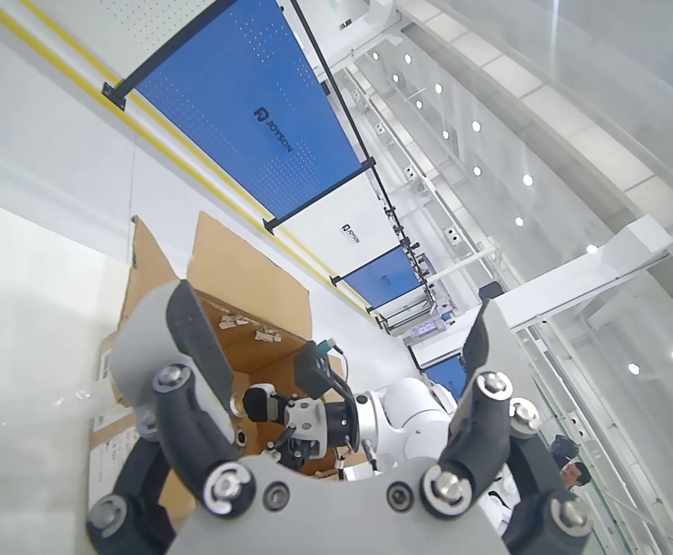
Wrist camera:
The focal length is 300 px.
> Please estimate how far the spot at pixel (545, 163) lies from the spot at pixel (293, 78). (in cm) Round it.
831
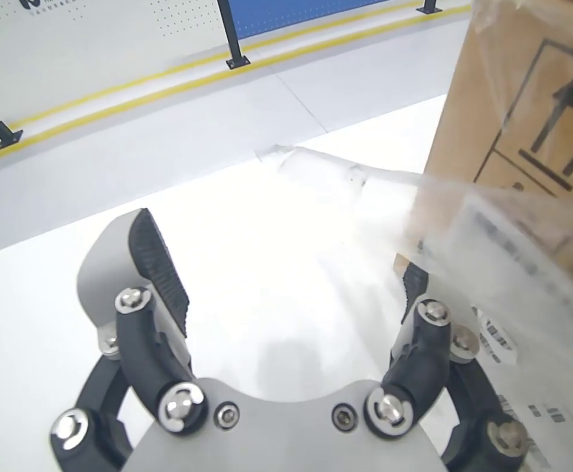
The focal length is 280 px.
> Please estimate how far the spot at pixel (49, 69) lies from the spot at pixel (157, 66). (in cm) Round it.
56
